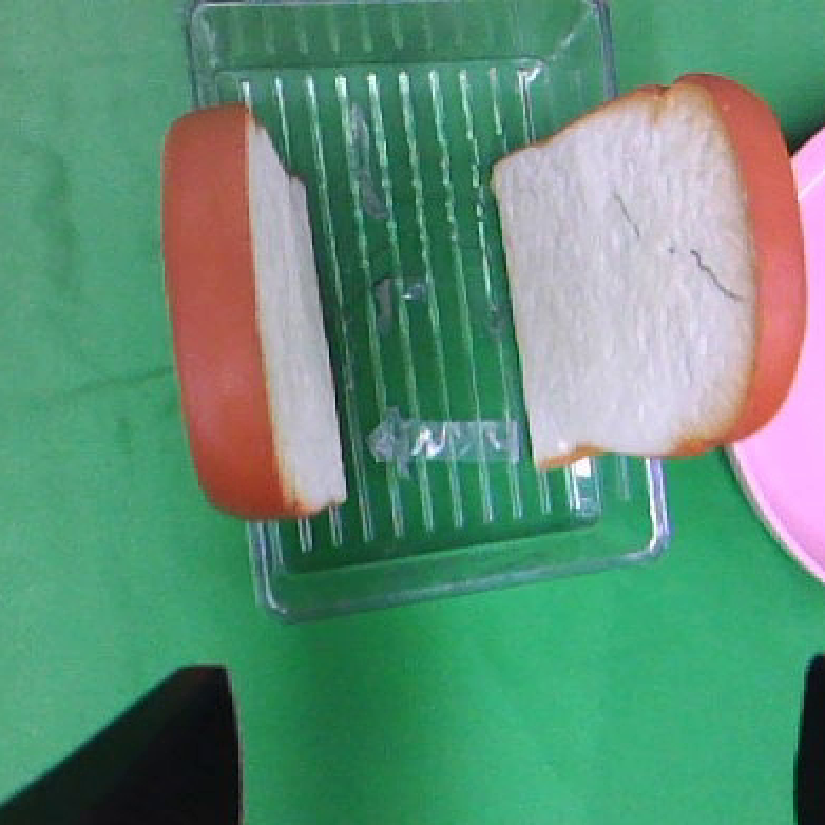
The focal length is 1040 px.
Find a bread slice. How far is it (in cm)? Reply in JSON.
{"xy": [250, 342], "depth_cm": 22.8}
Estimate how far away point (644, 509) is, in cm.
35.0
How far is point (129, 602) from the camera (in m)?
0.353
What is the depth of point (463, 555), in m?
0.380
